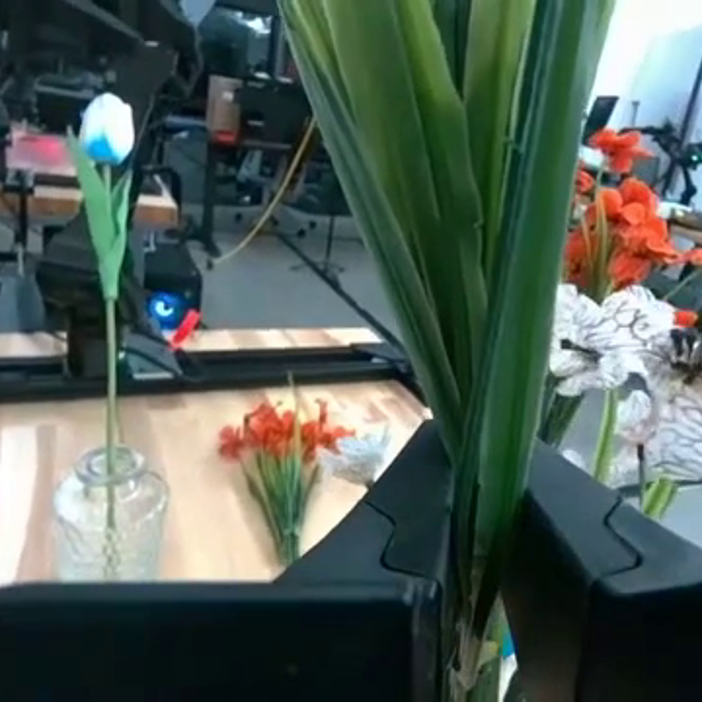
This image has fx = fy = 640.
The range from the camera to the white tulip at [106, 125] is 41.5cm.
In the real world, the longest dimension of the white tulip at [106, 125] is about 4.7cm.
